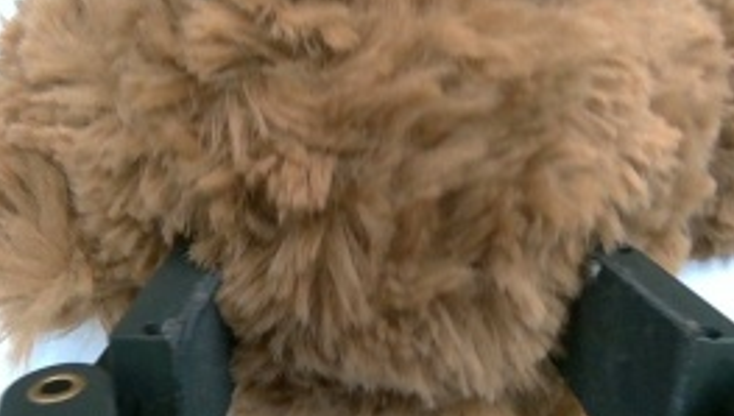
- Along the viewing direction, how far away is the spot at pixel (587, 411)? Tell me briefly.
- Somewhere near 8.9 cm.
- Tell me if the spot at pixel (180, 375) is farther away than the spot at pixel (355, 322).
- no
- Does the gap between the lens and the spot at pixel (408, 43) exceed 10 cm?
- no
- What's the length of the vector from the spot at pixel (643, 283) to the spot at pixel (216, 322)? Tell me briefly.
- ~5.7 cm
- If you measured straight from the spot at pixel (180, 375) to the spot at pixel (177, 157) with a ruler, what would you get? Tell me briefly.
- About 3.0 cm.
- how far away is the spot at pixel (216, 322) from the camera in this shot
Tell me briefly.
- I'd estimate 8.2 cm.
